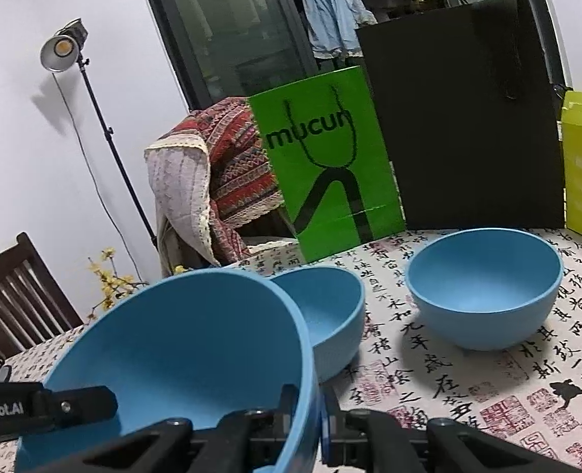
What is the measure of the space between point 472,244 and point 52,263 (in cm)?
148.5

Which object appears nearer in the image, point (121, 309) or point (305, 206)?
point (121, 309)

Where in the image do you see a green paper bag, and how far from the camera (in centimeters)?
[326, 166], 57.0 centimeters

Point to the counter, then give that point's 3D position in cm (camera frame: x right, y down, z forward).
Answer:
[560, 395], at (22.2, 12.0, 23.1)

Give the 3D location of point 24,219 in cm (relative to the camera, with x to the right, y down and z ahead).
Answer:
(-103.4, -11.7, 121.0)

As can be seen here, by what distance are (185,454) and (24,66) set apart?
207.0cm

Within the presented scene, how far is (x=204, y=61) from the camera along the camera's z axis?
1910mm

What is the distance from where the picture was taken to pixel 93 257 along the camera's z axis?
5.451 feet

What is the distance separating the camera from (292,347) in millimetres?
143

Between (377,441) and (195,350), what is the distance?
0.132 metres

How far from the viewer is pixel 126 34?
65.58 inches

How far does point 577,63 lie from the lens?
193.7 cm

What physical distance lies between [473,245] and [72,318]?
1338 millimetres

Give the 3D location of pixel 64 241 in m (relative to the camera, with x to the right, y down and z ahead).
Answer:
(-0.993, -0.020, 1.453)

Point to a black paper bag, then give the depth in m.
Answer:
(463, 115), 0.480 m

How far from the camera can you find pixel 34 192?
132.8 cm

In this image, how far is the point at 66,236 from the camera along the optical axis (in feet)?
4.846

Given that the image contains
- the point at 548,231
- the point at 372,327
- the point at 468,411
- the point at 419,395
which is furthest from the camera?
the point at 548,231

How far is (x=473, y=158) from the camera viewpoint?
50.0cm

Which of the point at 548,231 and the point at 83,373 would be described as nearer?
the point at 83,373
